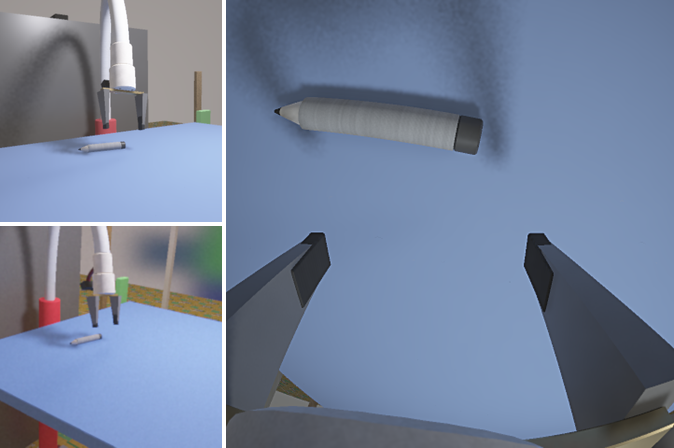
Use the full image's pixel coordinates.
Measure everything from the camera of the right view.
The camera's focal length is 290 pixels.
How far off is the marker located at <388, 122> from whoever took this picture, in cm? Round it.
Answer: Looking through the camera, the marker located at <388, 122> is about 13 cm away.
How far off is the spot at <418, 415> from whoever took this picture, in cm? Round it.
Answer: Looking through the camera, the spot at <418, 415> is about 50 cm away.
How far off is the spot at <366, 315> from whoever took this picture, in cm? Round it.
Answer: Looking through the camera, the spot at <366, 315> is about 27 cm away.
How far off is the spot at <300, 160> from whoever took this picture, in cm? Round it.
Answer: Looking through the camera, the spot at <300, 160> is about 17 cm away.
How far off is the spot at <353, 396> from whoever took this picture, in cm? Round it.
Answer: Looking through the camera, the spot at <353, 396> is about 48 cm away.
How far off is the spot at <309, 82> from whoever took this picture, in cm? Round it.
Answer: Looking through the camera, the spot at <309, 82> is about 14 cm away.
